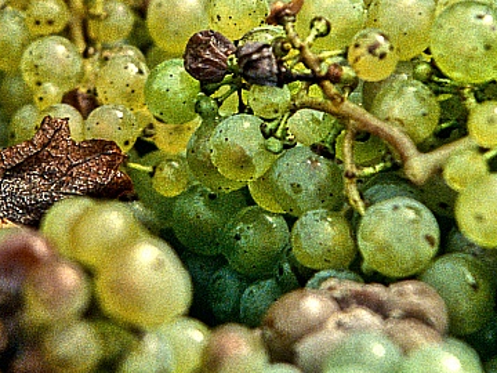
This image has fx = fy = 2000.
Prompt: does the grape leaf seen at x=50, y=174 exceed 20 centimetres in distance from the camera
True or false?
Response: true

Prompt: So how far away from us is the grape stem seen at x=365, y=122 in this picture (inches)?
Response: around 12.4 inches

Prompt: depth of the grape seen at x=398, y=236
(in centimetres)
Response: around 31.1 centimetres

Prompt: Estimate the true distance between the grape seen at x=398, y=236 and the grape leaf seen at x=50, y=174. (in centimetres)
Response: around 6.2 centimetres

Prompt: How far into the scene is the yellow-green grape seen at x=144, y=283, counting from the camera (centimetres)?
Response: around 28.6 centimetres

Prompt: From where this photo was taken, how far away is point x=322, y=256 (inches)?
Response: around 12.6 inches

